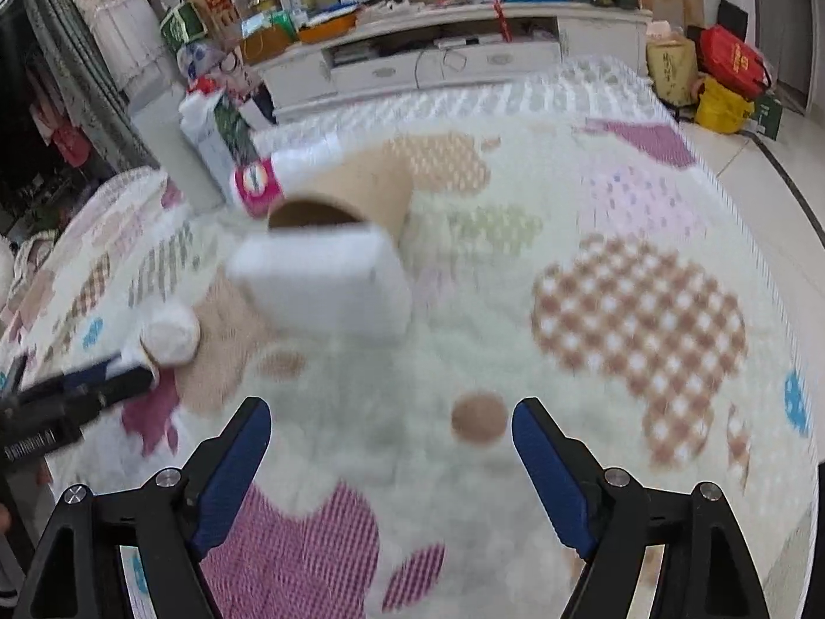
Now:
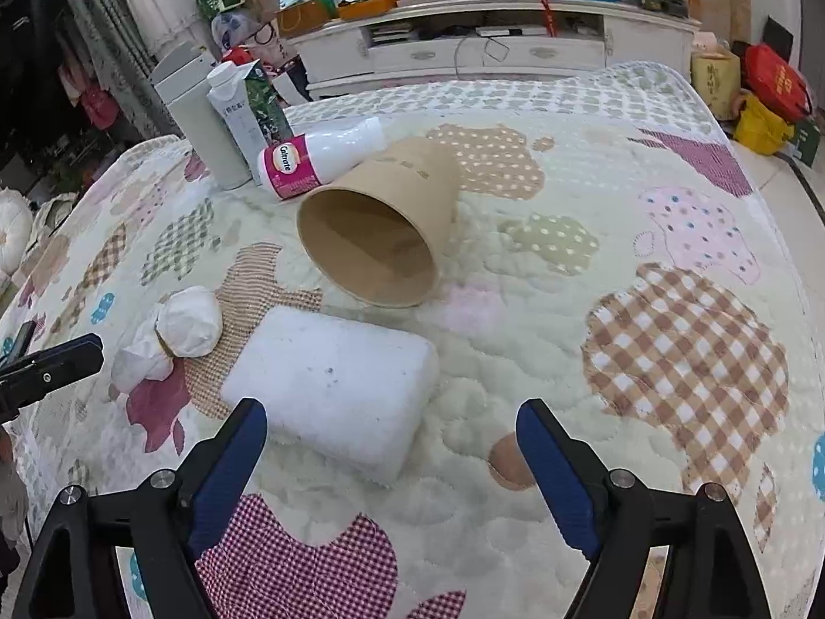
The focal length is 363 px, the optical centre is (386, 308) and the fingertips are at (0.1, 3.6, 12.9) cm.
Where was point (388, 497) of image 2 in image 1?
[364, 463]
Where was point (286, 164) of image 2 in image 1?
[255, 185]
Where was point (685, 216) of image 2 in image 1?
[627, 191]
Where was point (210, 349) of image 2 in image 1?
[191, 353]
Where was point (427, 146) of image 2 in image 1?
[383, 156]
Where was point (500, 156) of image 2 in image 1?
[450, 158]
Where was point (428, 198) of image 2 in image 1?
[384, 202]
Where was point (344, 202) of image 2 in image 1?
[308, 213]
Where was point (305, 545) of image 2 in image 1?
[293, 519]
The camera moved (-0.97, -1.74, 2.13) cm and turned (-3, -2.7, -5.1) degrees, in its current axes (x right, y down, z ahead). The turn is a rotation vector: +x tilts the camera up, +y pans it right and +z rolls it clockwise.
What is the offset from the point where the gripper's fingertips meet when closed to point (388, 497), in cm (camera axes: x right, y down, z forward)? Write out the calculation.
Same point in image 1: (364, 463)
Lens distortion: too large to triangulate
Estimated depth ≈ 14.1 cm
Right of the camera ≈ 0.1 cm
Down from the camera ≈ 8.1 cm
Offset = (right, down, depth) - fingertips = (0.1, 8.1, 14.1) - (0.1, 3.6, 12.9) = (0.0, 4.5, 1.2) cm
Would the fingertips close on that exact spot? no
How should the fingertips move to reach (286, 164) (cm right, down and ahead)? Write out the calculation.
Same point in image 1: (255, 185)
Lens distortion: too large to triangulate
Estimated depth ≈ 27.2 cm
Right of the camera ≈ -8.1 cm
Down from the camera ≈ -11.8 cm
Offset = (right, down, depth) - fingertips = (-8.1, -11.8, 27.2) - (0.1, 3.6, 12.9) = (-8.2, -15.4, 14.3) cm
Would the fingertips close on that exact spot? no
